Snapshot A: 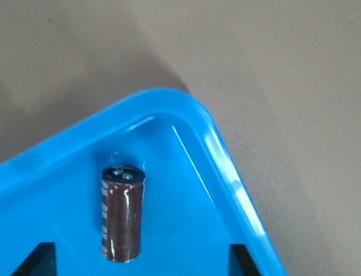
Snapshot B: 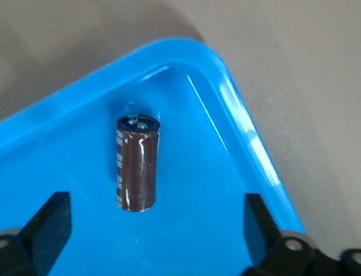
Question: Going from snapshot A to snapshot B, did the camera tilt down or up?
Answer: Down

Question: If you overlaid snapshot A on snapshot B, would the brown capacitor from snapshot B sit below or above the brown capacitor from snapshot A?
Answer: Above

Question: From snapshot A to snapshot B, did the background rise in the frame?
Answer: Yes

